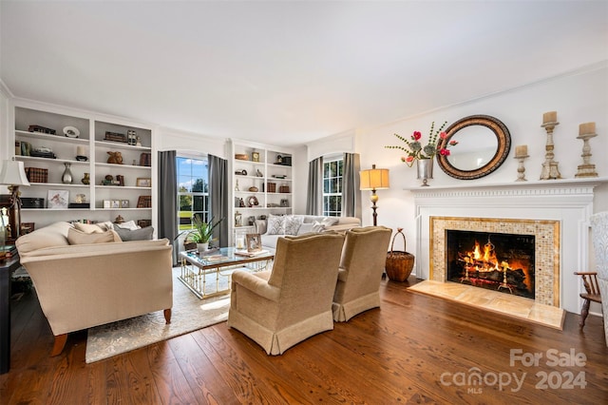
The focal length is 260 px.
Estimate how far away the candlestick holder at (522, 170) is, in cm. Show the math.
Edge pixels: (521, 157), (521, 181)
Actual span ≈ 29.4 cm
Apparent span = 181 − 157 = 24 px
Distance = focal length × actual span / apparent span = 260 × 29.4 / 24 = 318.5 cm
